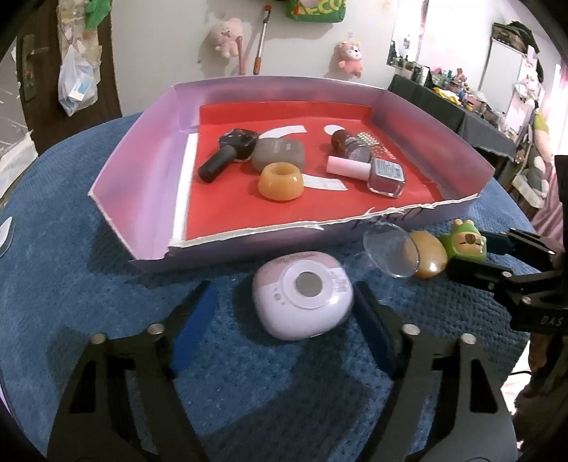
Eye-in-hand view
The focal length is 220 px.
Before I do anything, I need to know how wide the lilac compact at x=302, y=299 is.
2.0 in
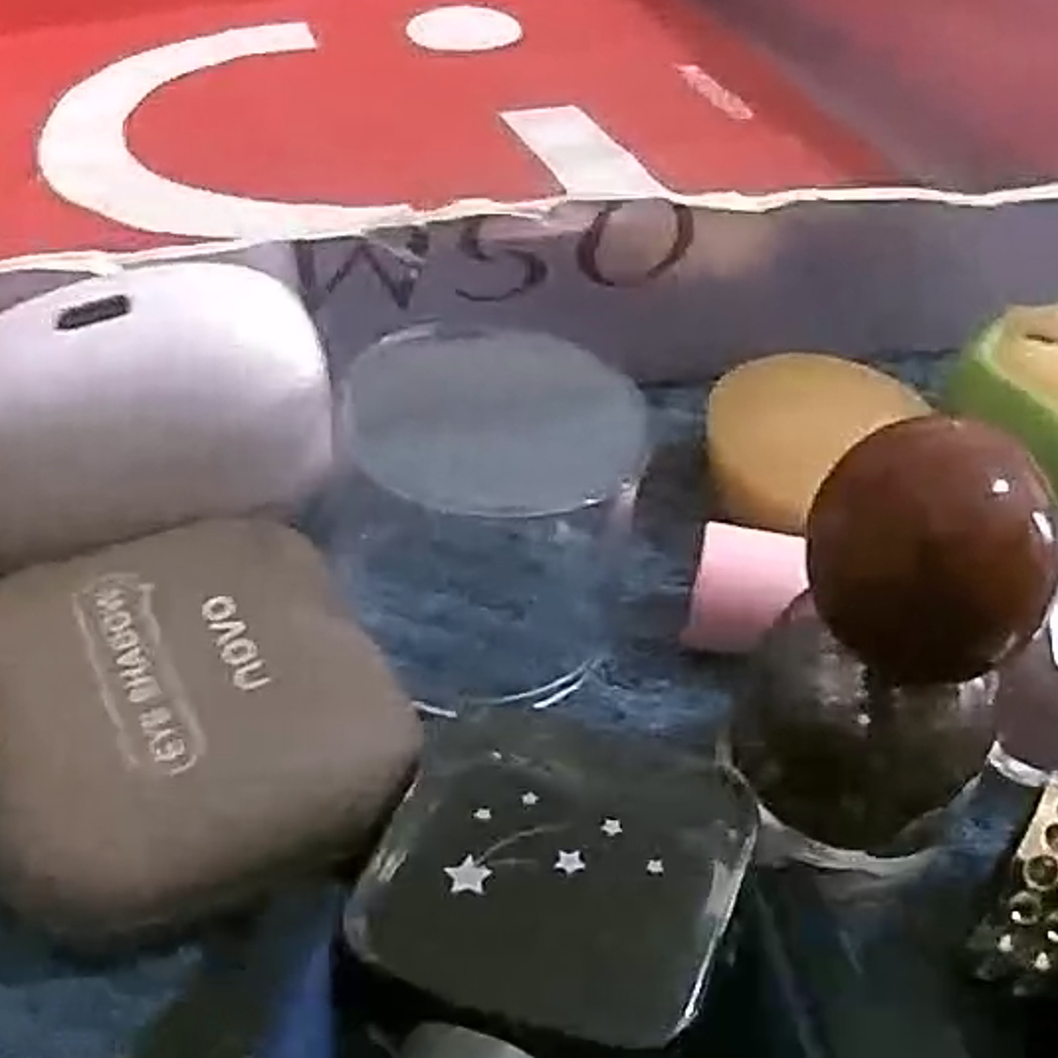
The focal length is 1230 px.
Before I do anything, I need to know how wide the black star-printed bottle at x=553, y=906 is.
1.3 in
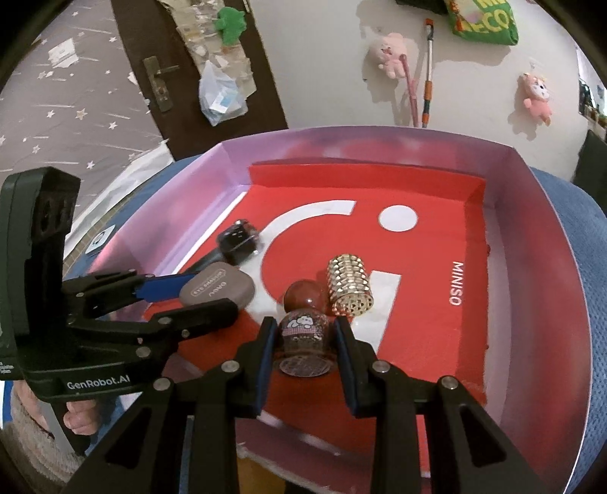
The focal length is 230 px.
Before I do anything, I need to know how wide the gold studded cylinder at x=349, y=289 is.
0.9 in
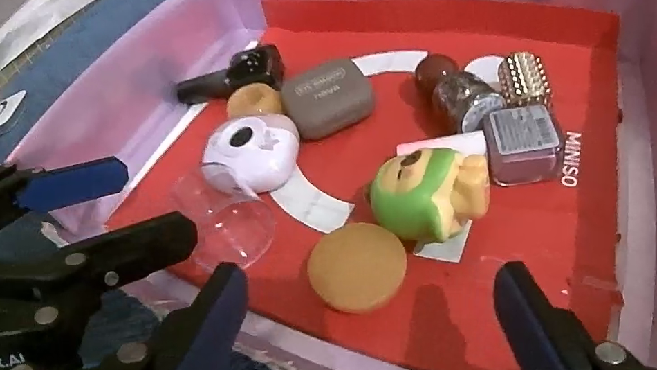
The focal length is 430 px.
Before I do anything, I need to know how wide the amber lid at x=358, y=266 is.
1.5 in
